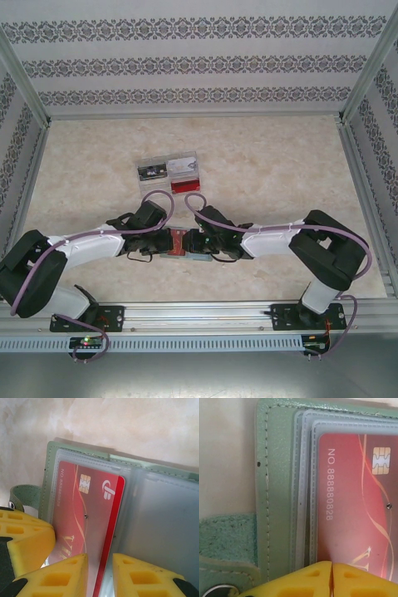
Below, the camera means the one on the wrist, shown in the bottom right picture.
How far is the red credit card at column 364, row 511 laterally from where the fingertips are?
0.5 inches to the right.

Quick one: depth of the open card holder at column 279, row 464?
About 3.1 inches.

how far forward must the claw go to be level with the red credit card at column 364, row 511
About 0.4 inches.

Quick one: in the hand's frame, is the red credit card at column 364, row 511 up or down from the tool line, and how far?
0.9 inches up.

